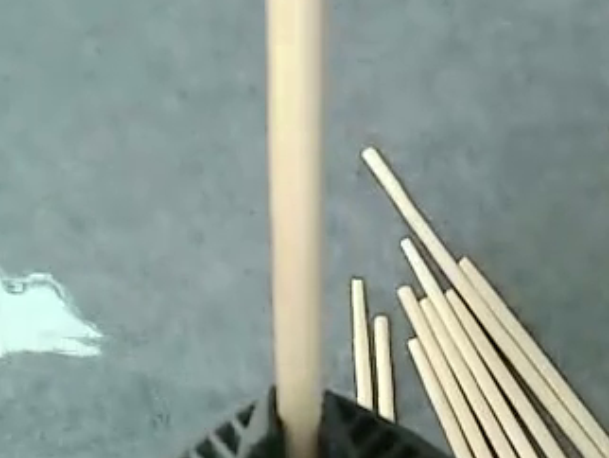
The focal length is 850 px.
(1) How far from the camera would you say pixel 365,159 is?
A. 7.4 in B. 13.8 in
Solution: B
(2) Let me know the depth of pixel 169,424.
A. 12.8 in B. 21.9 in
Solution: A
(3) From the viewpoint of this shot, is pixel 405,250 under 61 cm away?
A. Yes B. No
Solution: A
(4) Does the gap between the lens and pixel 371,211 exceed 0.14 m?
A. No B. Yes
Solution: B
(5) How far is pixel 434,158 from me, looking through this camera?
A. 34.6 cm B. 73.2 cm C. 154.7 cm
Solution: A
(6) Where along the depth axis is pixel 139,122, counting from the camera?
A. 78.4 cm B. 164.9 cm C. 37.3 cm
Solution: C
